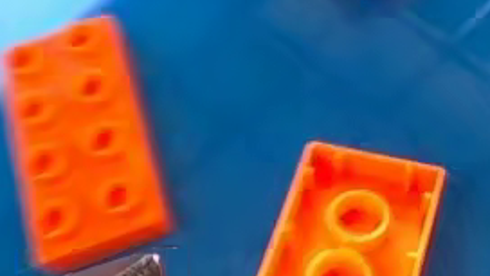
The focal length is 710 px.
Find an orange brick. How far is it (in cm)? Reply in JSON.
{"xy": [76, 125], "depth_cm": 16.9}
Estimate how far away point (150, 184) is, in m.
0.164
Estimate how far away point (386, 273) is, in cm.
14.7
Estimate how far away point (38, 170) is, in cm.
16.5
